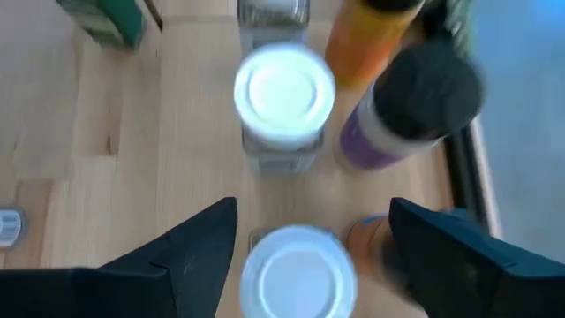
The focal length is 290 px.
- camera range to the spot at (391, 100): 5.1 inches
- depth to the spot at (285, 22): 6.4 inches
- the spot at (493, 25) range from camera: 48.6 inches
- depth reading for the spot at (374, 223): 6.7 inches
- depth reading for the spot at (474, 264): 2.5 inches
- the spot at (374, 223) ↔ the spot at (493, 25) distance: 58.8 inches
- estimated depth of the spot at (191, 160): 8.9 inches
